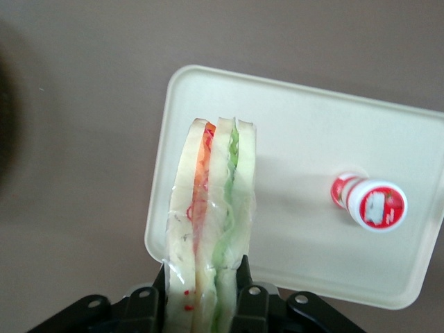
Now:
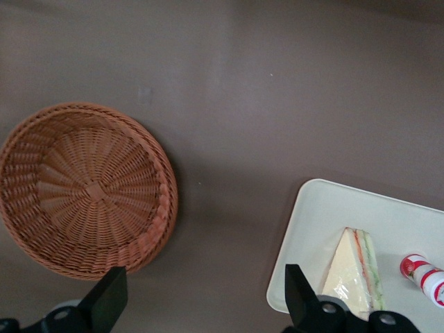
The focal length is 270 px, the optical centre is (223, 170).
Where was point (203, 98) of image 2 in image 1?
out of view
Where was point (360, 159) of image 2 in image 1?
[254, 36]
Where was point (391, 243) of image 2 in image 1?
[314, 158]
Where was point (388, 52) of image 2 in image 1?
out of view
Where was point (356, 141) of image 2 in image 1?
[245, 10]
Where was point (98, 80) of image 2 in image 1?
out of view
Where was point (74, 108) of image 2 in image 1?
out of view
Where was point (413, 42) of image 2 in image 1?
out of view
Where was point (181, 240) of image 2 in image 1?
[28, 171]
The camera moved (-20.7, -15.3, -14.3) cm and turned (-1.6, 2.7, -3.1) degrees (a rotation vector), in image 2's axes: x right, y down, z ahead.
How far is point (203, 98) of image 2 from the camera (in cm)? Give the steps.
In image 1: out of view, so can't triangulate
Depth by eye ~ 45.2 cm
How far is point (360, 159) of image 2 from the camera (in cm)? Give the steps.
In image 1: (254, 36)
Lens distortion: small
With the camera's turn undone = (254, 36) rotated by (1.6, -2.7, 3.1) degrees = (249, 29)
Shift in y = 29 - 159 = -130 px
Pixels from centre = 29 - 170 = -141 px
Depth = (focal length * move down - pixels from centre * move ahead) / shift = (270 * (-15.3) - (-141) * (-14.3)) / (-130) = (-4131 - 2016.3) / (-130) = -6147.3 / (-130) = 47.3 cm
